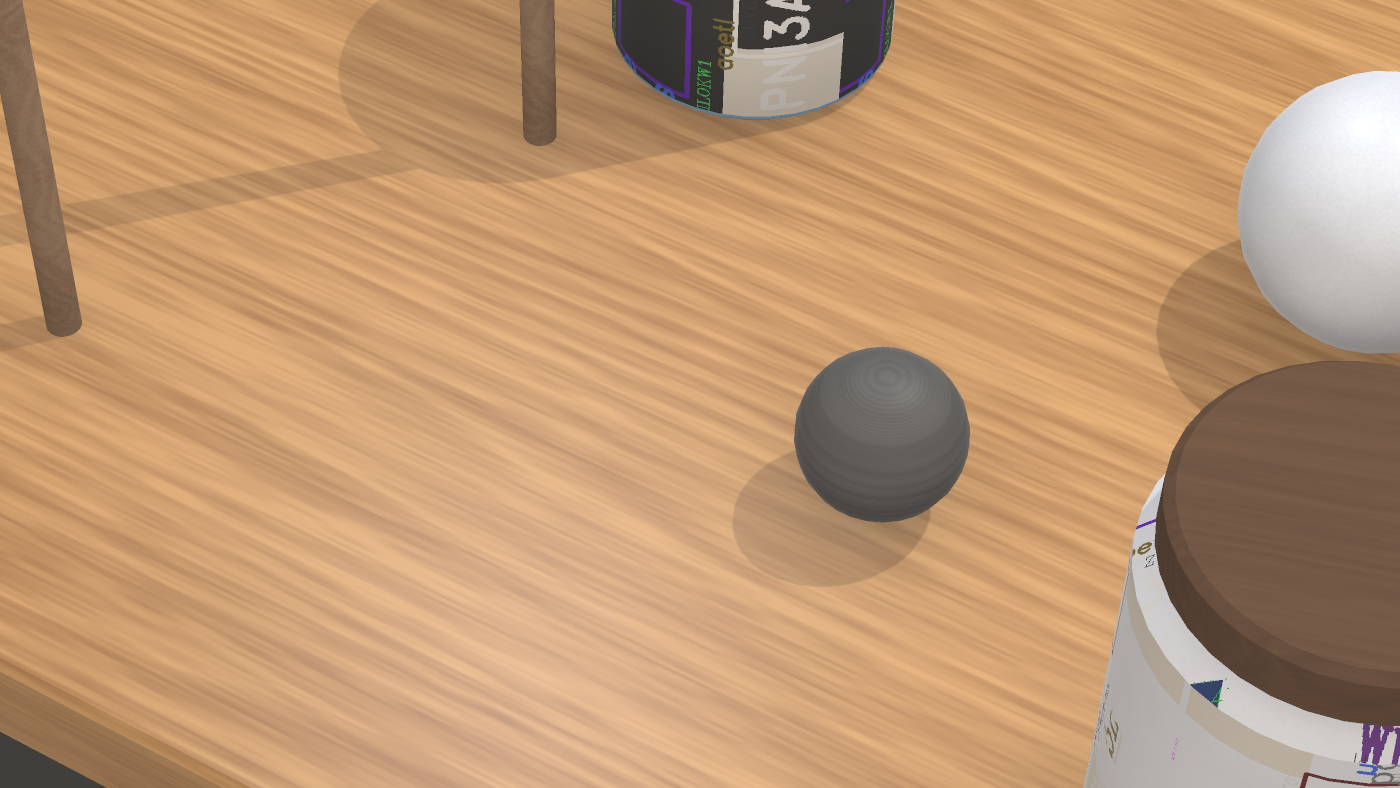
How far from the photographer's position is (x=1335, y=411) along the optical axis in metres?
0.57

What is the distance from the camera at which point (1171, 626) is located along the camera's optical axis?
0.56 meters

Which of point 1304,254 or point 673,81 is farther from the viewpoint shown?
point 673,81

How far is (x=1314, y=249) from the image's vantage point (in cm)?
71.5

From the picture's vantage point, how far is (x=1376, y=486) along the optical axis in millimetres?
561

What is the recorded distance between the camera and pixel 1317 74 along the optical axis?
0.82 m

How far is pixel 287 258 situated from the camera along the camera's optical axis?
0.77 m

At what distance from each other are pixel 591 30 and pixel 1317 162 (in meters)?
0.21

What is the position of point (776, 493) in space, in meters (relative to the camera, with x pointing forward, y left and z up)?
(0.721, -0.018, -0.023)

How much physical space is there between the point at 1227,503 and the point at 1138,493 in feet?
0.55

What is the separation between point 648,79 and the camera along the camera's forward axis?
2.638ft

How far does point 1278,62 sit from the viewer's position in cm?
82.3

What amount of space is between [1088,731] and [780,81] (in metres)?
0.20

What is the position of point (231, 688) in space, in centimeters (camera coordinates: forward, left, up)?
(68.1, 10.2, -6.4)

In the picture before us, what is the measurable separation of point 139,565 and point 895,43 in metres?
0.25

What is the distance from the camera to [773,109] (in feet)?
2.61

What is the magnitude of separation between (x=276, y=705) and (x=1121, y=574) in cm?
19.2

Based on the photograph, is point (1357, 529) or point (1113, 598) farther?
point (1113, 598)

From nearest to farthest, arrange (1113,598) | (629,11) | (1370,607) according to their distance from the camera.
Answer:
1. (1370,607)
2. (1113,598)
3. (629,11)

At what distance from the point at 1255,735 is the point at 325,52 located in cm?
36.4

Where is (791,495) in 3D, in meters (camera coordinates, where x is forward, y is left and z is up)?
(0.721, -0.021, -0.023)

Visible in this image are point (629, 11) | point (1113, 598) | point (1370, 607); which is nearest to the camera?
point (1370, 607)
